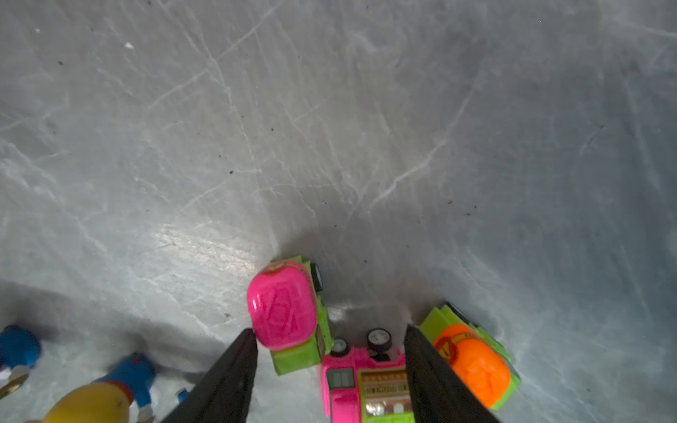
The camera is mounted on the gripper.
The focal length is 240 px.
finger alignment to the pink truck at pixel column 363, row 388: right: 1.4 centimetres and down: 2.7 centimetres
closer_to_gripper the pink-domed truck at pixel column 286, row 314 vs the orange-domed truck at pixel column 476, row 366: the pink-domed truck
